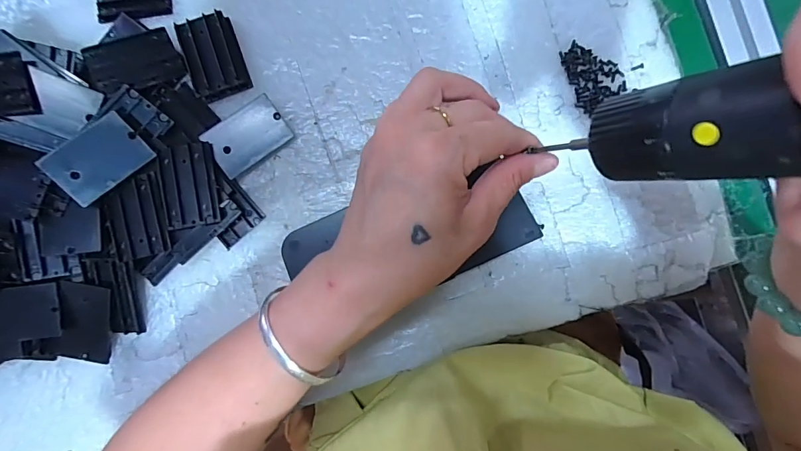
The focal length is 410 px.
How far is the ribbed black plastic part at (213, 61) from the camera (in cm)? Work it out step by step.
Endpoints: (198, 16), (227, 96)
Real size ≈ 6.0 cm
Size in the image = √((227 − 198)² + (96 − 16)²) = 85 px
Distance = focal length × real size ÷ size in the image = 410 × 6.0 ÷ 85 = 28.9 cm
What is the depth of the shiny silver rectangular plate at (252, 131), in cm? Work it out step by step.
Endpoints: (215, 159), (280, 113)
Real size ≈ 5.6 cm
Size in the image = √((280 − 215)² + (159 − 113)²) = 80 px
Distance = focal length × real size ÷ size in the image = 410 × 5.6 ÷ 80 = 28.7 cm
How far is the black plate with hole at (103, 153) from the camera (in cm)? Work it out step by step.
Endpoints: (58, 185), (133, 131)
Real size ≈ 6.0 cm
Size in the image = √((133 − 58)² + (185 − 131)²) = 92 px
Distance = focal length × real size ÷ size in the image = 410 × 6.0 ÷ 92 = 26.7 cm
